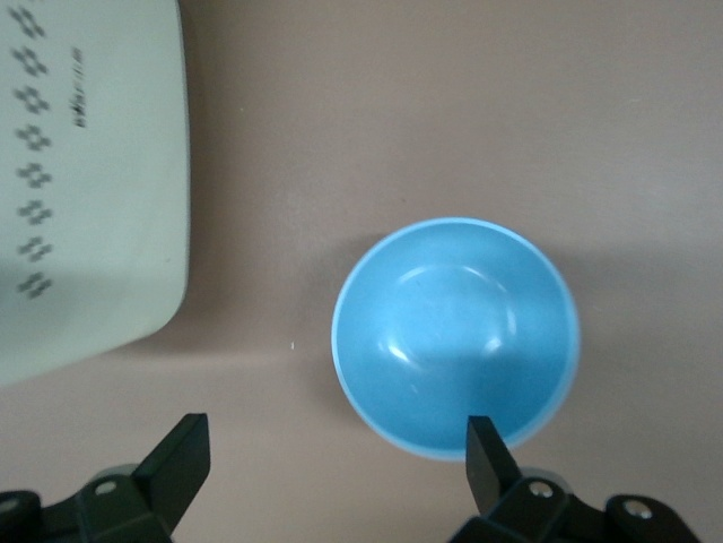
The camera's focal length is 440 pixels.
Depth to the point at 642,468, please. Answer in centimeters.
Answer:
29.6cm
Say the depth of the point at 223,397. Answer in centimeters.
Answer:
30.8cm
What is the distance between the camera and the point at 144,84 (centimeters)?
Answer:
22.0cm
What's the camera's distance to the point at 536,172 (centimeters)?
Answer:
28.8cm
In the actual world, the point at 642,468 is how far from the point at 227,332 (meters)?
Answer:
0.300m
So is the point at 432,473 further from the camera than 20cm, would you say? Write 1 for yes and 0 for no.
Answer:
1
